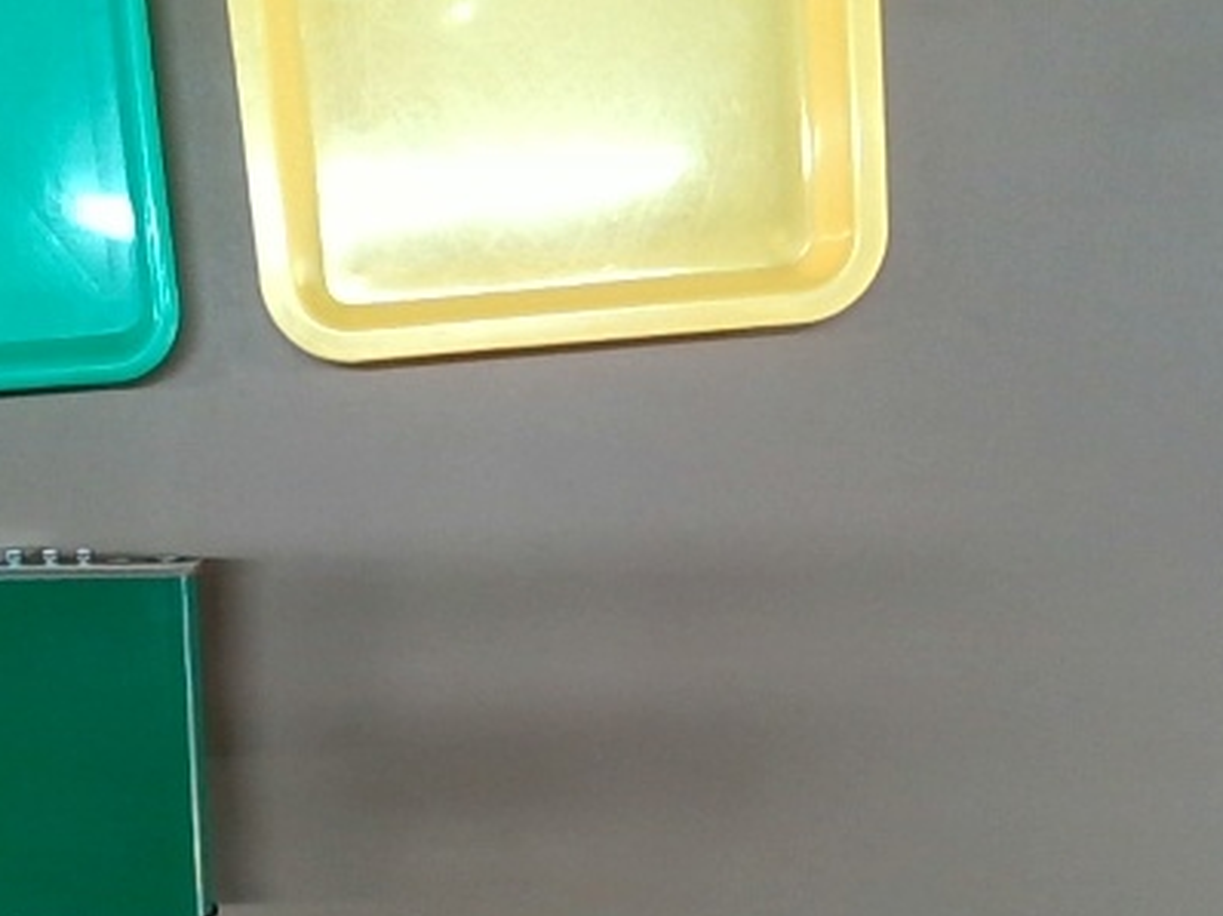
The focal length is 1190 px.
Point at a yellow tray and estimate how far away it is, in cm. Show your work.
Location: (554, 44)
Edges: (241, 83), (879, 55)
Size in the image = √((879 - 241)² + (83 - 55)²) = 639 px
Physical size ≈ 26.7 cm
Distance = focal length · physical size / size in the image = 1190 · 26.7 / 639 = 49.7 cm
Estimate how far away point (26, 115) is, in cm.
51.5
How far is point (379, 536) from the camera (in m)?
0.543
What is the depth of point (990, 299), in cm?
52.6
